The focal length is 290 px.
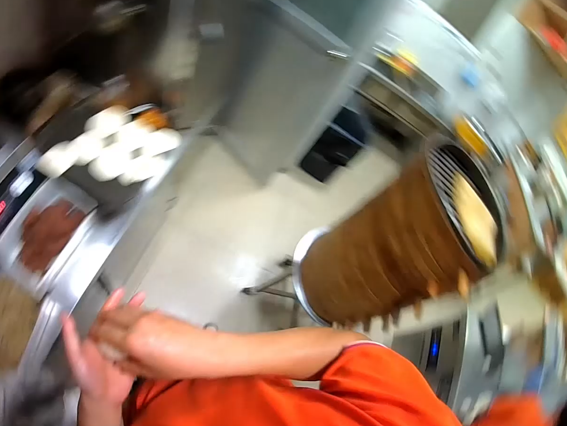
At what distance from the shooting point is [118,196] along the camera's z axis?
2.319ft

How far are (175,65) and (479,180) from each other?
3.611 feet

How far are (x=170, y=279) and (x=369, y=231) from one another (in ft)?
3.397

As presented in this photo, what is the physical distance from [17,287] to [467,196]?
125.5 cm

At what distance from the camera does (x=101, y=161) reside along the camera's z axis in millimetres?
686

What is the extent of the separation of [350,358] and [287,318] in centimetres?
126.8

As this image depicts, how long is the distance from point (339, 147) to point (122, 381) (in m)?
1.850

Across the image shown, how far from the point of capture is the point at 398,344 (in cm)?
168.4

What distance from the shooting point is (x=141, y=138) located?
0.774 meters

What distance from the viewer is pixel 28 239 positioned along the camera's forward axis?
20.99 inches

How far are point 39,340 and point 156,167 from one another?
59.2 centimetres

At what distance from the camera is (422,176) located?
0.680 meters

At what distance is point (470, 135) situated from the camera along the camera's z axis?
81.80 inches

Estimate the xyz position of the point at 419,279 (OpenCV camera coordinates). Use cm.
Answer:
(39.9, 19.3, 76.0)

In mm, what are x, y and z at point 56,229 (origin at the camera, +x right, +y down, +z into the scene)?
(-571, 57, 577)

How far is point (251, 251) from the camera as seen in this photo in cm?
173.1

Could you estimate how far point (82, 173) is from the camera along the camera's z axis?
65.7 centimetres

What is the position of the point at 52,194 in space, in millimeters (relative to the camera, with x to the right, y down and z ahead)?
(-618, -37, 605)
